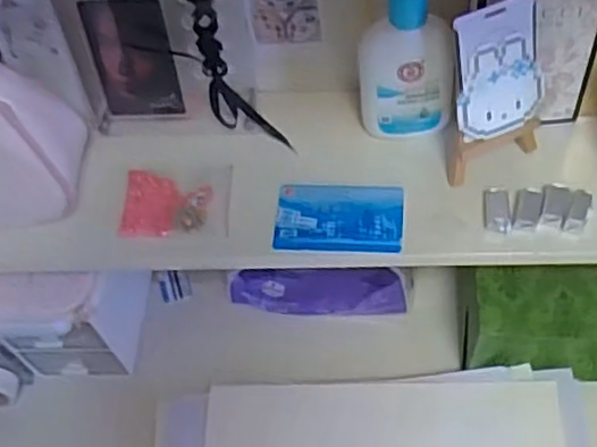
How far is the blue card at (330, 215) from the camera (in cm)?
50.5
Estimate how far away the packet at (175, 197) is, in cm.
51.7
